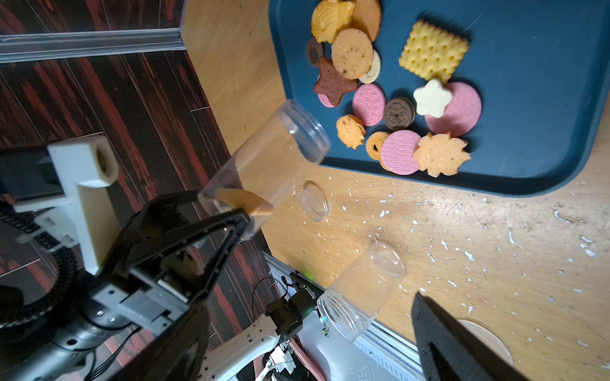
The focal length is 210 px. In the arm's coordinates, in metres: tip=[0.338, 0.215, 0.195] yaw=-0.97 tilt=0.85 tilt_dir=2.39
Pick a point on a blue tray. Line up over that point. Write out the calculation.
Blue tray: pixel (527, 65)
Where the gripper would land: (458, 168)
Offset right in the picture ~ 0.012 m
Offset up in the picture ~ 0.076 m
Picture right, in the arm's axes = (cos(yaw), sin(yaw)) = (cos(-0.97), sin(-0.97)) = (0.565, -0.825)
Picture up, in the arm's axes = (-sin(yaw), cos(yaw)) = (0.825, 0.565)
Move = offset right * picture right + offset up * picture up = 0.012 * (0.565, -0.825) + 0.076 * (0.825, 0.565) = (0.069, 0.033) m
Goal = tip + move = (0.338, 0.215) + (0.069, 0.033) = (0.407, 0.248) m
Length of the move = sqrt(0.069**2 + 0.033**2) = 0.076 m
Lined up before moving (within 0.02 m)? 0.076 >= 0.02, so no
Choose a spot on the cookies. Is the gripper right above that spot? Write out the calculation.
Cookies: pixel (395, 108)
Where the gripper would land: (458, 168)
Offset right in the picture ~ -0.069 m
Offset up in the picture ~ 0.033 m
Picture right, in the arm's axes = (cos(yaw), sin(yaw)) = (cos(-0.97), sin(-0.97)) = (0.565, -0.825)
Picture up, in the arm's axes = (-sin(yaw), cos(yaw)) = (0.825, 0.565)
Move = offset right * picture right + offset up * picture up = -0.069 * (0.565, -0.825) + 0.033 * (0.825, 0.565) = (-0.012, 0.076) m
Goal = tip + move = (0.338, 0.215) + (-0.012, 0.076) = (0.326, 0.291) m
Length of the move = sqrt((-0.012)**2 + 0.076**2) = 0.077 m
Lined up (within 0.02 m)? 0.077 >= 0.02, so no
